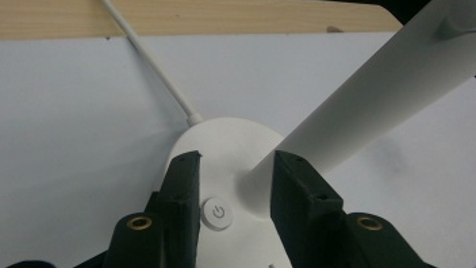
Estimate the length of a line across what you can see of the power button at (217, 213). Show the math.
Actual size ≈ 1.5 cm
Endpoints: (217, 198), (217, 230)
Size in pixels = 230 - 198 = 32 px
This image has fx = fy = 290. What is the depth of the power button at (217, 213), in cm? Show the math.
Depth = focal length × actual size / size in pixels = 290 × 1.5 / 32 = 13.6 cm
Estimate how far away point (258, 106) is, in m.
0.239
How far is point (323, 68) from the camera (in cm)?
30.9
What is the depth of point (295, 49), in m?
0.305
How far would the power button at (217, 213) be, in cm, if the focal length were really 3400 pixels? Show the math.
Depth = focal length × actual size / size in pixels = 3400 × 1.5 / 32 = 159.4 cm
